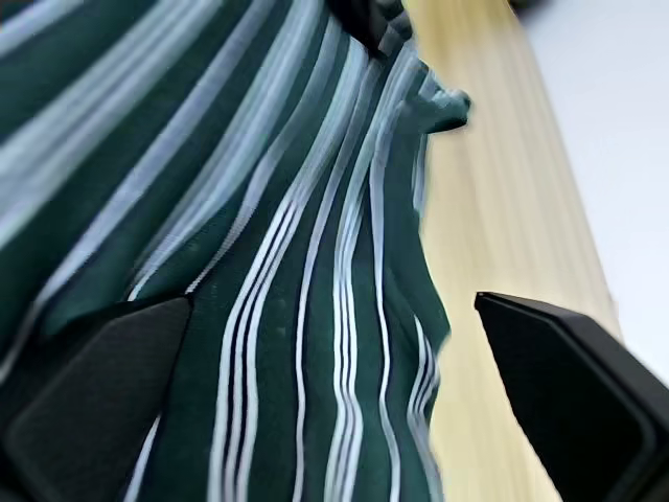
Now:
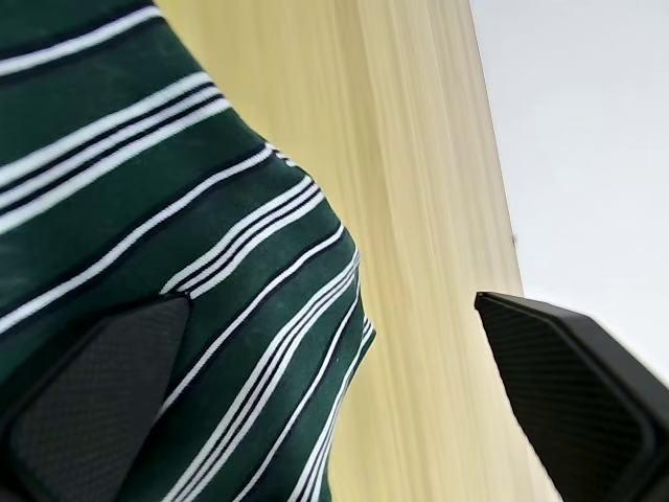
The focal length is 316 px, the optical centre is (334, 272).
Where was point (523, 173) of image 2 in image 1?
[629, 233]
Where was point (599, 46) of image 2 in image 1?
out of view
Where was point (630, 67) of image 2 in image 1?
out of view
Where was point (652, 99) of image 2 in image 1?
out of view
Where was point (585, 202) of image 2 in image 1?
out of view
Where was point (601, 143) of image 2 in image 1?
out of view
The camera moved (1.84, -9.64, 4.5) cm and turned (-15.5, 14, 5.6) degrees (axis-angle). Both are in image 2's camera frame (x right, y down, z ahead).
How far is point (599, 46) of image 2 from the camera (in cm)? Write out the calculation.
In image 1: out of view, so can't triangulate
Depth by eye ≈ 50.9 cm
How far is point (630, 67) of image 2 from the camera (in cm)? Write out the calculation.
In image 1: out of view, so can't triangulate
Depth by eye ≈ 48.6 cm
